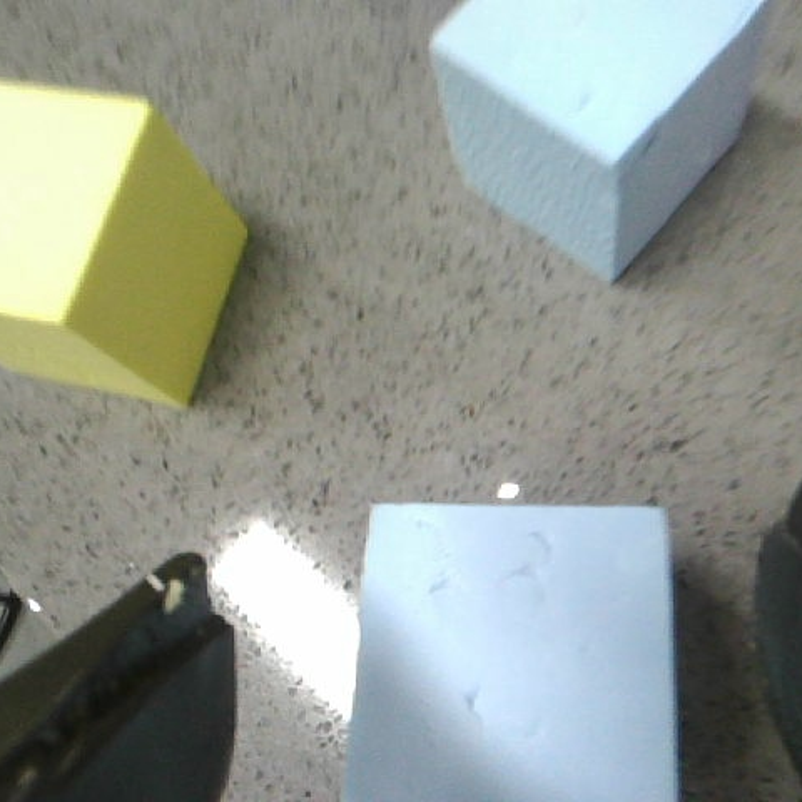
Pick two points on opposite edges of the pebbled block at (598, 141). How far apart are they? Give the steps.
True size ≈ 8.2 cm
Endpoints: (450, 141), (734, 141)
Apparent size = 734 − 450 = 284 px
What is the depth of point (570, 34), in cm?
19.4
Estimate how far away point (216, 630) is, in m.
0.11
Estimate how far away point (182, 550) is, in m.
0.23
